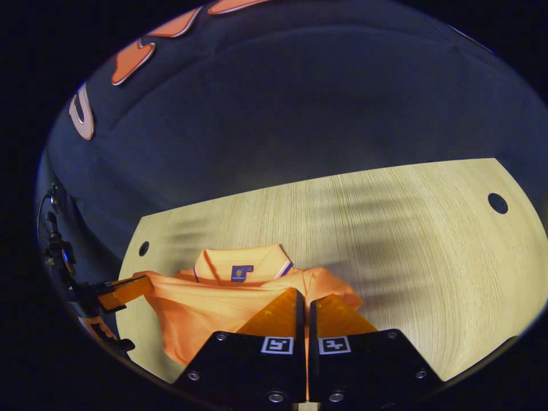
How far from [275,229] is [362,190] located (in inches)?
6.37

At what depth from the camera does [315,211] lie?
0.950 feet

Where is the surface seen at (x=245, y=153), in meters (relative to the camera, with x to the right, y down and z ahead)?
(-0.050, -0.101, 0.301)

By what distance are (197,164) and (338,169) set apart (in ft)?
0.887

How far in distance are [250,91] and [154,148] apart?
0.232m

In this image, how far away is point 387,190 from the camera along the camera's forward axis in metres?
0.260

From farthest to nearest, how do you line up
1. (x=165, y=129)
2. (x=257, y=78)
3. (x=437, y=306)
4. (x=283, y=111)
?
(x=165, y=129) → (x=283, y=111) → (x=257, y=78) → (x=437, y=306)

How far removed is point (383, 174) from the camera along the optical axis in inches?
11.22

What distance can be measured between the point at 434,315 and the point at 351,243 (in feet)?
0.535

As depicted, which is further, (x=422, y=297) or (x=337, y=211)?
(x=337, y=211)

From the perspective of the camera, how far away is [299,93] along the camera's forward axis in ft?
0.642

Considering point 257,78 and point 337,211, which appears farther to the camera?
point 337,211

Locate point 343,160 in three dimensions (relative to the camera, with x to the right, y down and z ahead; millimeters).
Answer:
(118, -91, 292)

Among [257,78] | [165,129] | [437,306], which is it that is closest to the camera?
[437,306]

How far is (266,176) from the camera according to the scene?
1.138ft

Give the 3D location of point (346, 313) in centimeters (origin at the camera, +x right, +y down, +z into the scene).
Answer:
(4.2, 7.6, 8.8)

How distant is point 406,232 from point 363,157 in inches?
6.34

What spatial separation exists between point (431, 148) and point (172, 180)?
0.541 m

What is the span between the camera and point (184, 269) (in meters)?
0.313

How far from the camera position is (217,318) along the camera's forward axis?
199 mm

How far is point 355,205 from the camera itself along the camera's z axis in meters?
0.266

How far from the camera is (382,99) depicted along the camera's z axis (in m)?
0.177

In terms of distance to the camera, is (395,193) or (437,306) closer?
(437,306)
